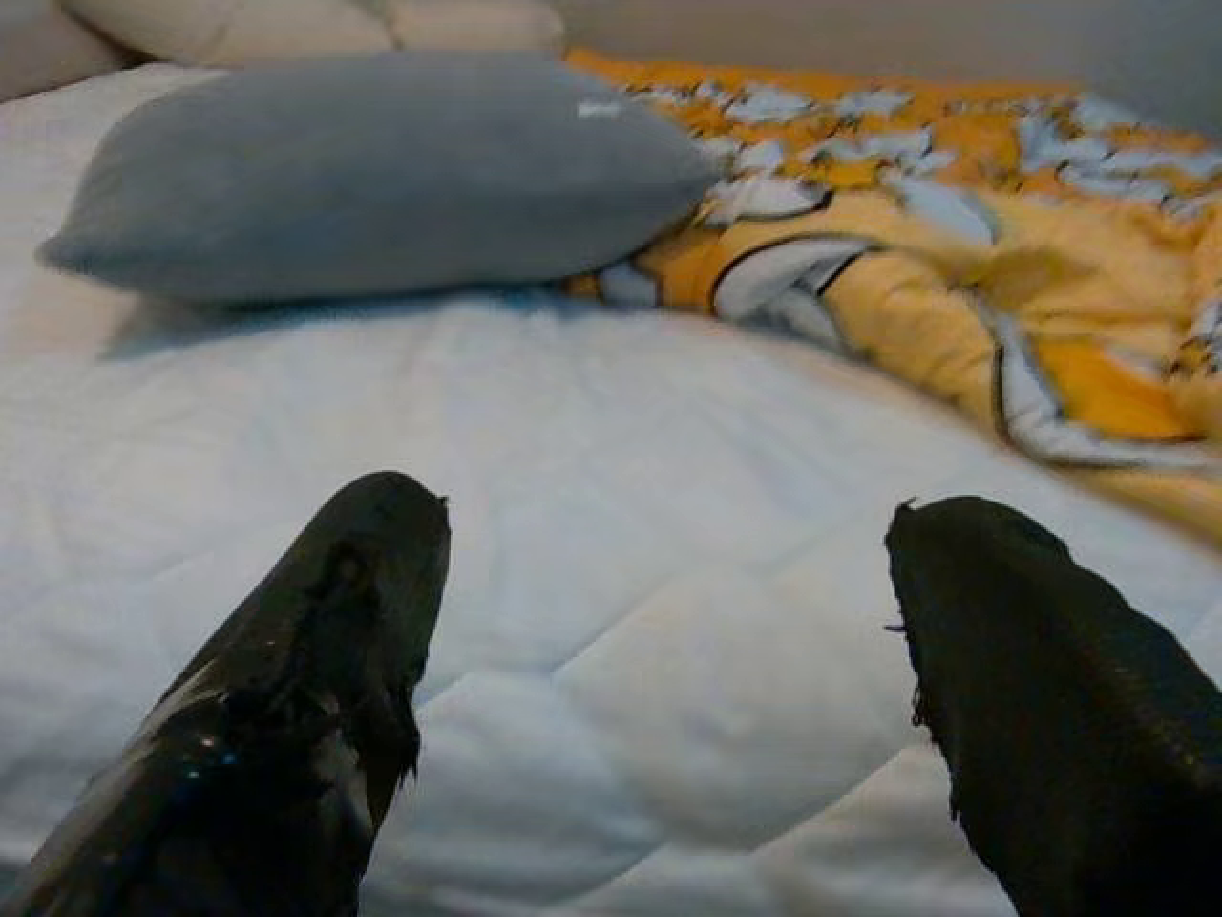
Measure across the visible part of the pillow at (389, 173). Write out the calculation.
Physical size ≈ 38.7 cm
Edges: (76, 198), (699, 149)
Size in pixels = sqrt((699 - 76)^2 + (198 - 149)^2) = 625 px
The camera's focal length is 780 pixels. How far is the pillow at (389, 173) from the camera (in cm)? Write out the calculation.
Depth = focal length * physical size / size in pixels = 780 * 38.7 / 625 = 48.3 cm
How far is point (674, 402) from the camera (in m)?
0.465
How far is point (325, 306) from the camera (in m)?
0.540
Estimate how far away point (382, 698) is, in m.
0.076
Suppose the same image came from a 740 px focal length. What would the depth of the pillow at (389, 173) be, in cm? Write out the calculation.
Depth = focal length * physical size / size in pixels = 740 * 38.7 / 625 = 45.8 cm
